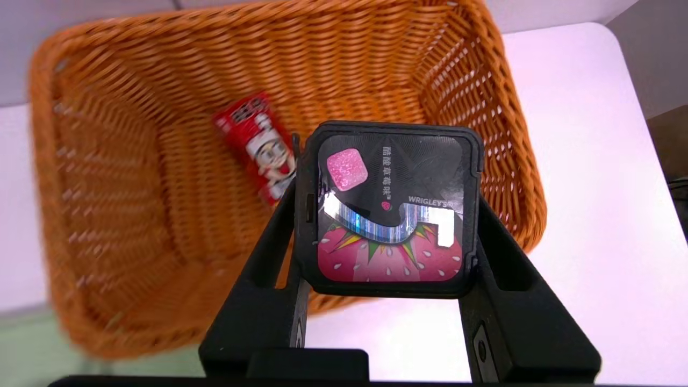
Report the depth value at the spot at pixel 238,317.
It's roughly 0.079 m from the lens.
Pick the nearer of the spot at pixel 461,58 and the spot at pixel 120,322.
The spot at pixel 120,322 sits closer.
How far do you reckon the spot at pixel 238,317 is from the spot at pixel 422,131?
About 0.064 m.
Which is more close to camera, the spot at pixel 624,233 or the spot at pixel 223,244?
The spot at pixel 223,244.
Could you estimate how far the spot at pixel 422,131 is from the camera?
0.091 m, roughly.
